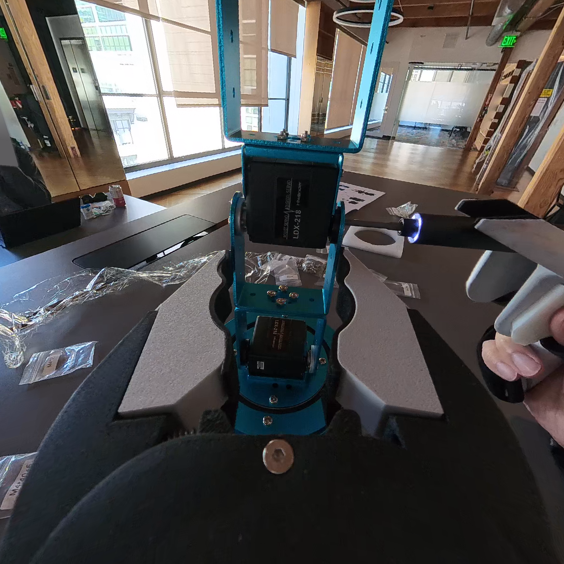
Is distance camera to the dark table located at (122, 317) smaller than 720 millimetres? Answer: Yes.
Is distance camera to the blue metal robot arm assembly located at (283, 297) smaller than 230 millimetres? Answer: Yes.
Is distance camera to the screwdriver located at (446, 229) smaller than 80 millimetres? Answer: No.
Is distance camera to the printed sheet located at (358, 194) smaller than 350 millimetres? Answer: No.
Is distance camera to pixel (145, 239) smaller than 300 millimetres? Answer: No.
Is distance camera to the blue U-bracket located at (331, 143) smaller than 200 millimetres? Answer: Yes.
